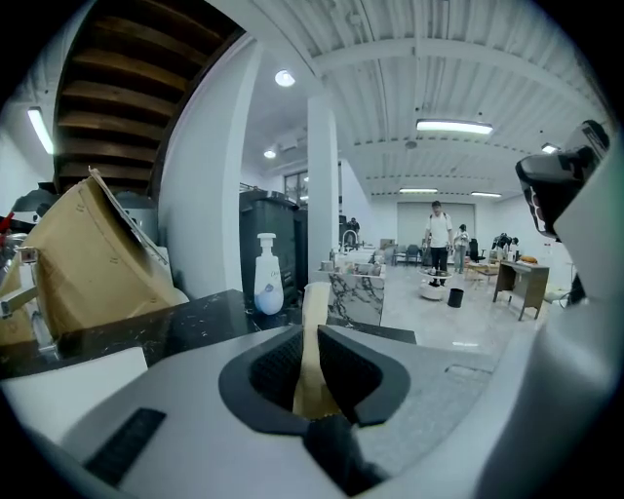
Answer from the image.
**Question:** which is deeper point x=250, y=329 or point x=233, y=180
**Answer:** point x=233, y=180

**Question:** How far does point x=288, y=265 lie from the point of view of this shot in cm?
**Answer:** approximately 118.8cm

**Question:** Are the camera and point x=255, y=244 separated by more than 60cm? Reply YES or NO.
**Answer:** YES

**Question:** From the camera, how far is point x=419, y=196 in cm?
**Answer:** approximately 525.4cm

**Question:** Which has the larger depth value, point x=402, y=235 or point x=419, y=152?
**Answer:** point x=402, y=235

